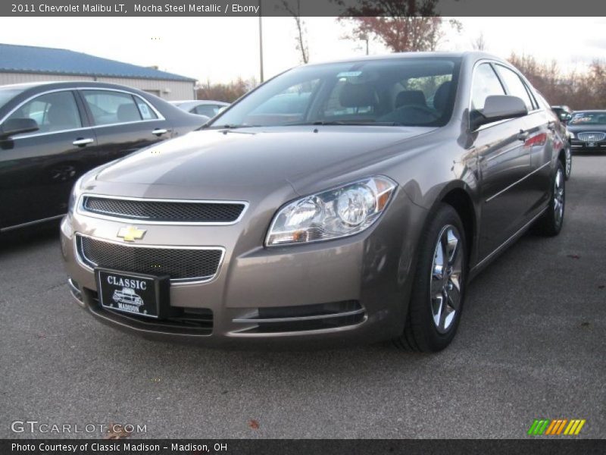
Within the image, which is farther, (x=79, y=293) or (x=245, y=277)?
(x=79, y=293)

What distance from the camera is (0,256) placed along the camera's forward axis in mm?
5246

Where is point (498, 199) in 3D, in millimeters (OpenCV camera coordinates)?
(1190, -173, 3641)

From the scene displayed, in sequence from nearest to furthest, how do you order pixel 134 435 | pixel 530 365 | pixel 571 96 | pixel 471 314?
1. pixel 134 435
2. pixel 530 365
3. pixel 471 314
4. pixel 571 96

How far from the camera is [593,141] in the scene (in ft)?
51.2

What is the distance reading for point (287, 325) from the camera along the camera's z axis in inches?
97.2

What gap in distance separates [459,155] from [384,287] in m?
0.99

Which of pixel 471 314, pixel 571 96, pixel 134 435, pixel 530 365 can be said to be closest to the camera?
pixel 134 435

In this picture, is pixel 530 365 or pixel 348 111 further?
pixel 348 111

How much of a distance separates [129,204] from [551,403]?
200cm

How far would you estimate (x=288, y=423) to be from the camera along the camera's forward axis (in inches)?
95.5

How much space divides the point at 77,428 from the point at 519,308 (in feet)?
8.38

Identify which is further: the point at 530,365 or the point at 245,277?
the point at 530,365

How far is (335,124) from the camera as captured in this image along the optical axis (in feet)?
11.5

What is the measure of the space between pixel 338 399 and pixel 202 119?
5.41 m

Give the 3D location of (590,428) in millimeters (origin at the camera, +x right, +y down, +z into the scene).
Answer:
(1106, 774, 2305)

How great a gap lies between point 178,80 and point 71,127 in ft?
112

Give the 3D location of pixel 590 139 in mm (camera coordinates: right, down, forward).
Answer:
(7509, -2305, 15648)

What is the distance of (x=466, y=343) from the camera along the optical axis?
10.3ft

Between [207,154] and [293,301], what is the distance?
100cm

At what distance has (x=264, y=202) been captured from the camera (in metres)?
2.45

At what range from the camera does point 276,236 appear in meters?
2.43

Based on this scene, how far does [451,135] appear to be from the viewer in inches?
125
